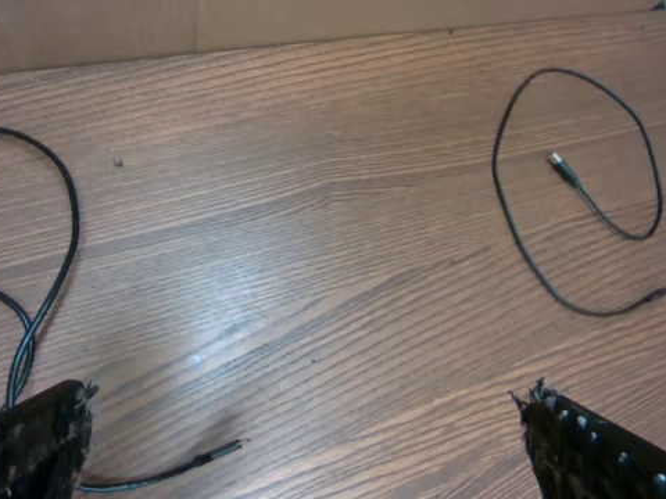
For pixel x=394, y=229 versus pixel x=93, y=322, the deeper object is pixel x=394, y=229.
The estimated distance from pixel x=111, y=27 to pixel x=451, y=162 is 34.5 centimeters.
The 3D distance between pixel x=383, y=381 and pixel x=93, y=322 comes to 24.6 centimeters.
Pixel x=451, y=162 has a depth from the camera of 48.7 centimeters.
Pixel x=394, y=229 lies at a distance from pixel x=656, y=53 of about 51.9 centimeters.
